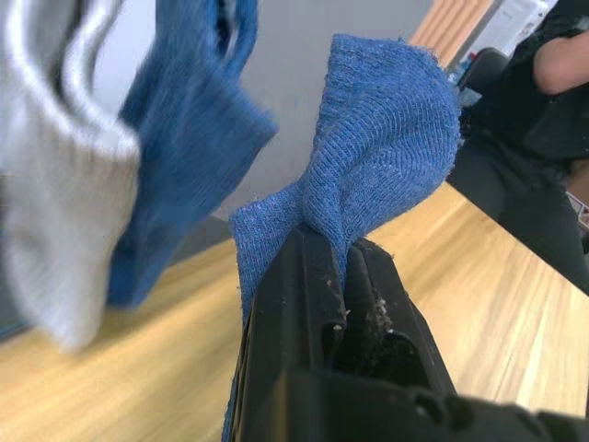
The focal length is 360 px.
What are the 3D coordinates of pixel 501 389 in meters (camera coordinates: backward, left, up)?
(-0.334, -0.196, -0.159)

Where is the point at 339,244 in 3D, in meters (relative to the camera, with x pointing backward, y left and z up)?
(-0.081, -0.010, -0.005)

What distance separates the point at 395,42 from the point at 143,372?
212 mm

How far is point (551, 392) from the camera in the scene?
35.0cm

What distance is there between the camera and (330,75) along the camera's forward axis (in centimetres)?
10.1

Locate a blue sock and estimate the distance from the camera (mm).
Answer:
(377, 157), 93 mm

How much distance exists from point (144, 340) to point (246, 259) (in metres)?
0.165

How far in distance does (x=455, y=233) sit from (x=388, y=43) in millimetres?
462

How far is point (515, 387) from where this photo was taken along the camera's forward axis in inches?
13.47

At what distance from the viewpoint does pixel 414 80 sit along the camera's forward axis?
93 mm

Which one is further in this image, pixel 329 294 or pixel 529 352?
pixel 529 352

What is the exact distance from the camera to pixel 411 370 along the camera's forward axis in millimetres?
60

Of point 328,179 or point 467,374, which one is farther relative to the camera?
point 467,374

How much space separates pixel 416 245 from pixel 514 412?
1.379ft

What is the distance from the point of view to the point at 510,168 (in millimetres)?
948

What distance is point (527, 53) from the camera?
896mm

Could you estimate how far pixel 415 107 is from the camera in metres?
0.092

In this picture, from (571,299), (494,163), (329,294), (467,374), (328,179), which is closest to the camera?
(329,294)
